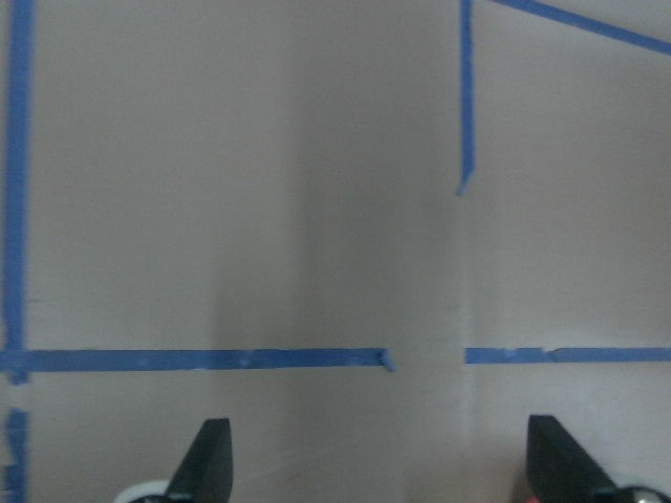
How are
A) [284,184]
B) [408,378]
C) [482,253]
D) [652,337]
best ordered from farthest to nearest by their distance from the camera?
[652,337]
[482,253]
[408,378]
[284,184]

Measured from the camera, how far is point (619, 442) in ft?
1.128

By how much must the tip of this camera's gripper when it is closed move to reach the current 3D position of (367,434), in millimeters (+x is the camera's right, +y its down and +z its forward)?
(4, 44, 114)

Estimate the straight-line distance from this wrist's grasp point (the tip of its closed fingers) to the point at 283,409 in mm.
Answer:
108

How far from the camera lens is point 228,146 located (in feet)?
0.836

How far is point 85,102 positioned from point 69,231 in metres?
0.062

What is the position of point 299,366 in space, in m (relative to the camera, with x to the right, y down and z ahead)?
(-0.021, 0.061, 0.262)

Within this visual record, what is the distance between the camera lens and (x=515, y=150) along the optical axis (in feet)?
1.072

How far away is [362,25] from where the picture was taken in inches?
11.37

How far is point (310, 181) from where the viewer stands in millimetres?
271

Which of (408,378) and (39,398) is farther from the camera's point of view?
(408,378)

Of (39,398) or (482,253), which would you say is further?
(482,253)

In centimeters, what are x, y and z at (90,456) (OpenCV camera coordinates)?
(-11.4, 9.3, 22.3)

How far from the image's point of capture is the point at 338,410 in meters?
0.268

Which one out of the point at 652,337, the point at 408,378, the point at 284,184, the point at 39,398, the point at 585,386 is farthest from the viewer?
the point at 652,337

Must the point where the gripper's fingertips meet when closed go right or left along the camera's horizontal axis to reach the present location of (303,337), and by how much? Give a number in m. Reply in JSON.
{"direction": "left", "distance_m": 0.031}

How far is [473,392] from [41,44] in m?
0.298

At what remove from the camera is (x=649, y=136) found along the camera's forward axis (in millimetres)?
378

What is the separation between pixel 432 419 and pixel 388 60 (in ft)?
0.714

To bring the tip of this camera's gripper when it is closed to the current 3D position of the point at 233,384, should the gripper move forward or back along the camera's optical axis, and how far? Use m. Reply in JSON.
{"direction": "forward", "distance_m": 0.088}

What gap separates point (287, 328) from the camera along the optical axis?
26.1 centimetres

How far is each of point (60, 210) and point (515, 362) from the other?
27.5 centimetres

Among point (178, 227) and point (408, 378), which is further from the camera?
point (408, 378)

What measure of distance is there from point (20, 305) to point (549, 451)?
21.8cm

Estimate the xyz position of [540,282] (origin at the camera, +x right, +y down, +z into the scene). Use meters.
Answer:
(0.136, 0.019, 0.327)

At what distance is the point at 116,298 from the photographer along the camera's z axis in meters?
0.231

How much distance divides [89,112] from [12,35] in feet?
0.152
